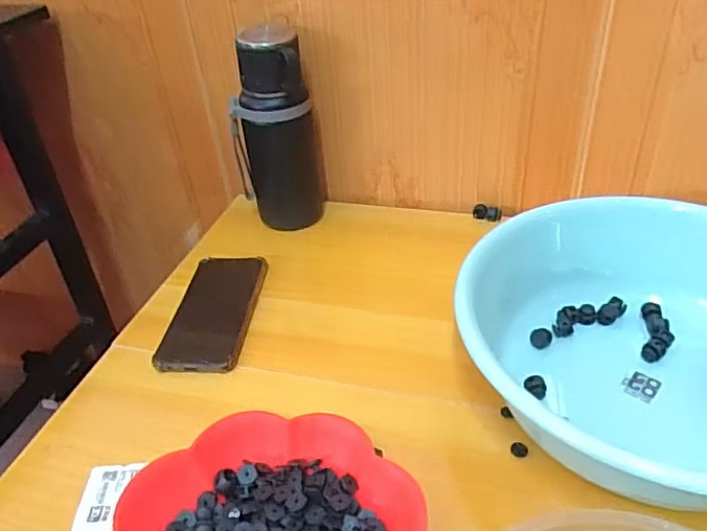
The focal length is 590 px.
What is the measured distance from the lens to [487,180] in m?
0.71

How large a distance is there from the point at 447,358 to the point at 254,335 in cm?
18.6

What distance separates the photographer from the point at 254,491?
412 millimetres

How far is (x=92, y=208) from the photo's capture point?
0.94 metres

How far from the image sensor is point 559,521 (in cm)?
35.5

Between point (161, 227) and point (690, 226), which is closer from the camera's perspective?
point (690, 226)

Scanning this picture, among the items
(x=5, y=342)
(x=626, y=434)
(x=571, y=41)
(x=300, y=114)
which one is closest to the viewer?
(x=626, y=434)

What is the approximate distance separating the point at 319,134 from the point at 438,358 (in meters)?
0.34

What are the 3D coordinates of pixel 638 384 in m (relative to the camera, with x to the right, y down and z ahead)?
(0.238, 0.099, 0.492)

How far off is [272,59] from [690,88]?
0.42 meters

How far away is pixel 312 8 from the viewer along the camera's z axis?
0.65 m

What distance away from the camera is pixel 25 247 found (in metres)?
0.79

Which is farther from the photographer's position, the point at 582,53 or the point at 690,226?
the point at 582,53

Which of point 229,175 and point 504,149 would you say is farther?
point 229,175

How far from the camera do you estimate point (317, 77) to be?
69.6 centimetres

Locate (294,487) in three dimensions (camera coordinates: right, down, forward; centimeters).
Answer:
(-4.1, 15.4, 40.6)

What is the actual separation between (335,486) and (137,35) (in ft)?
2.00

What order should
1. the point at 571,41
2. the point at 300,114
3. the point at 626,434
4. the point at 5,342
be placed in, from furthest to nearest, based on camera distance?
the point at 5,342 > the point at 300,114 > the point at 571,41 > the point at 626,434

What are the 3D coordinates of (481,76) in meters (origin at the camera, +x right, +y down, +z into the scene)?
(0.138, -0.203, 0.634)

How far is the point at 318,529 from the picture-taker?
384 millimetres

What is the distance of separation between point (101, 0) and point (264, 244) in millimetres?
358

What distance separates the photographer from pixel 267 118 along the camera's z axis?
65.7 cm

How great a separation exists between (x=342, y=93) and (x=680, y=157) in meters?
0.38
